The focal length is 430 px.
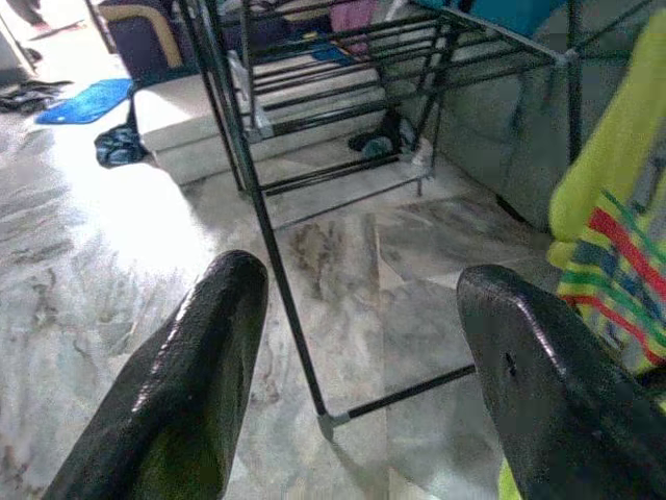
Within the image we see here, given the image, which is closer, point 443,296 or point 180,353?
point 180,353

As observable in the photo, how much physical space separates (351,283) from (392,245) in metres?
0.16

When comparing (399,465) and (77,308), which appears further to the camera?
(77,308)

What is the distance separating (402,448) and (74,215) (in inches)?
46.60

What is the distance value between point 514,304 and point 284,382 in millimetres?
815

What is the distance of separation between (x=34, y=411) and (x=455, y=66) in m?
1.05

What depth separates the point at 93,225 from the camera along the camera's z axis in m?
1.26

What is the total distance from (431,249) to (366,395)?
410 mm

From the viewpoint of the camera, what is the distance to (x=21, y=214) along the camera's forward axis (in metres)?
1.34

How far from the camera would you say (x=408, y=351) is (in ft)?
2.81

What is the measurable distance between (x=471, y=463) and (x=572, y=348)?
29.71 inches

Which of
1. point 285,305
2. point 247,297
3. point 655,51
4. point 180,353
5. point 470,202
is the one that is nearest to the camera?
point 180,353

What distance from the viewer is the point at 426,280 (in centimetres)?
97.8

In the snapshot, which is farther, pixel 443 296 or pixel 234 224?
pixel 234 224

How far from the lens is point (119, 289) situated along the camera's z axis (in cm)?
106.2

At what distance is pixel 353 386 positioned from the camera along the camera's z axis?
81.8 cm

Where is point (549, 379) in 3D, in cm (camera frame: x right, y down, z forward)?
(3.2, 1.9, 6.2)

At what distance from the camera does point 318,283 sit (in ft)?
3.31

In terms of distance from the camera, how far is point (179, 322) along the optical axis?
68 mm

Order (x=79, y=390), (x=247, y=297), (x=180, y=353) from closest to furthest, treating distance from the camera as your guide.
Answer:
1. (x=180, y=353)
2. (x=247, y=297)
3. (x=79, y=390)

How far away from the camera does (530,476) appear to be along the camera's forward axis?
0.07 m

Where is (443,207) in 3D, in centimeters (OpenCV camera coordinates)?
(30.3, -11.4, 114.9)

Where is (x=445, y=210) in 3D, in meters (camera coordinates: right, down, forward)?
(0.306, -0.104, 1.141)
